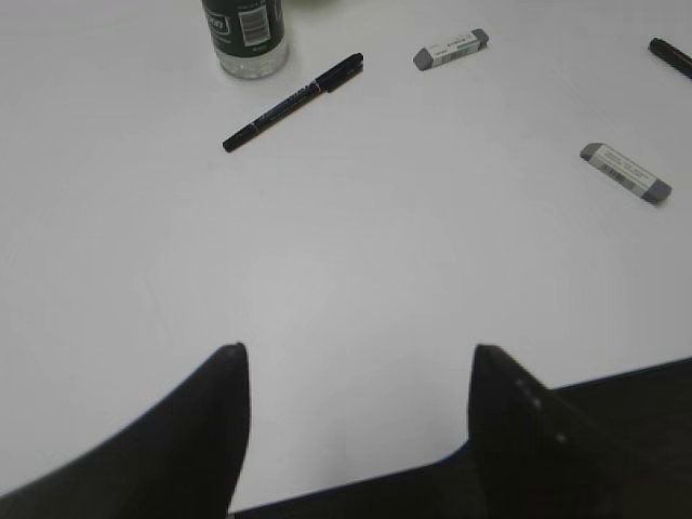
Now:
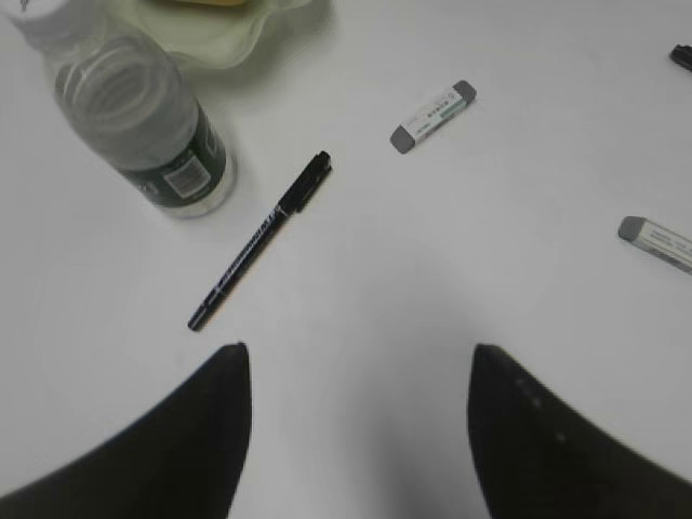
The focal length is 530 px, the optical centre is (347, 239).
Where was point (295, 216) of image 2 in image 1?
[326, 95]
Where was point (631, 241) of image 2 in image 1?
[588, 159]
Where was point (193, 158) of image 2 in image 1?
[263, 7]
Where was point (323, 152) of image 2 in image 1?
[359, 54]
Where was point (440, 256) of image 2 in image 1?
[433, 143]
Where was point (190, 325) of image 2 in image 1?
[224, 145]
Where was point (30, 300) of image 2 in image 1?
[104, 108]
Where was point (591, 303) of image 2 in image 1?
[547, 196]
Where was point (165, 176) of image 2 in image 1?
[240, 13]
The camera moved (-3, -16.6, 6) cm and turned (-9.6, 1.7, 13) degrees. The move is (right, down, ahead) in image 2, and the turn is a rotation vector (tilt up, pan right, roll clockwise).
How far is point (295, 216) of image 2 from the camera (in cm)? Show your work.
In image 1: (326, 95)
Lens distortion: small
With the camera's turn undone = (326, 95) rotated by (9.6, -1.7, -13) degrees = (264, 5)
Shift in y = 5 - 216 = -211 px
Pixels from centre = 5 - 239 = -234 px
Depth = (focal length * move down - pixels from centre * move ahead) / shift = (530 * (-16.6) - (-234) * 6) / (-211) = (-8798 - (-1404)) / (-211) = -7394 / (-211) = 35.0 cm
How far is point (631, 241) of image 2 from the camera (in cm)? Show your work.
In image 1: (588, 159)
Lens distortion: small
With the camera's turn undone = (588, 159) rotated by (9.6, -1.7, -13) degrees = (545, 14)
Shift in y = 14 - 241 = -227 px
Pixels from centre = 14 - 239 = -225 px
Depth = (focal length * move down - pixels from centre * move ahead) / shift = (530 * (-16.6) - (-225) * 6) / (-227) = (-8798 - (-1350)) / (-227) = -7448 / (-227) = 32.8 cm
